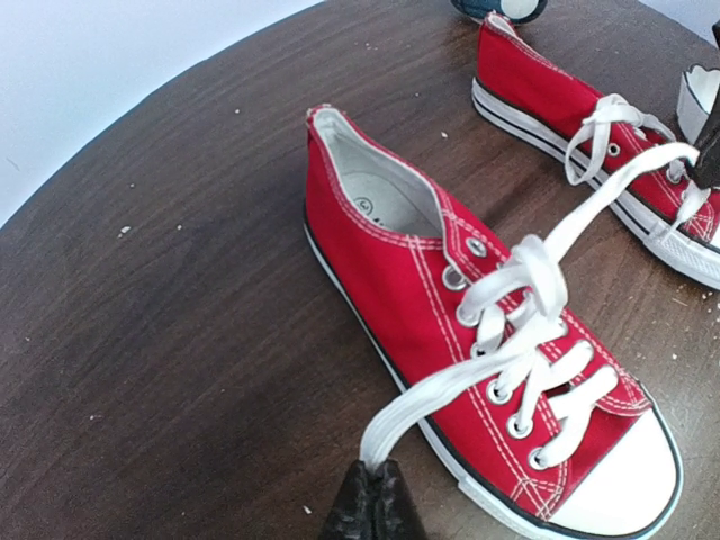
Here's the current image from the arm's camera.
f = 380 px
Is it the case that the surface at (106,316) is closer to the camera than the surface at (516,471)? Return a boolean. False
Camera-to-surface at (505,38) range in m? I'd say 0.209 m.
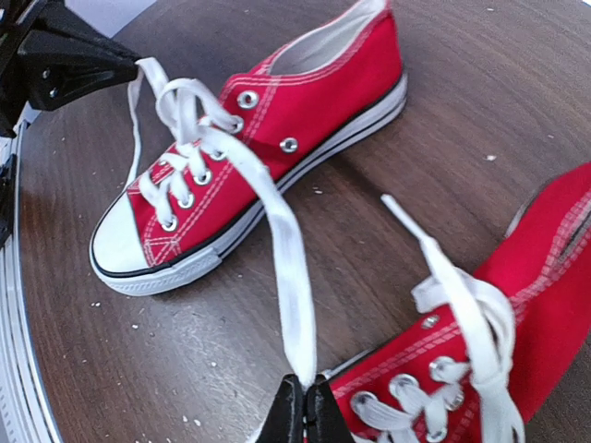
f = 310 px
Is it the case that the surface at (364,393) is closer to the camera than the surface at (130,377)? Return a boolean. True
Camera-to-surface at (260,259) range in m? I'd say 0.188 m.
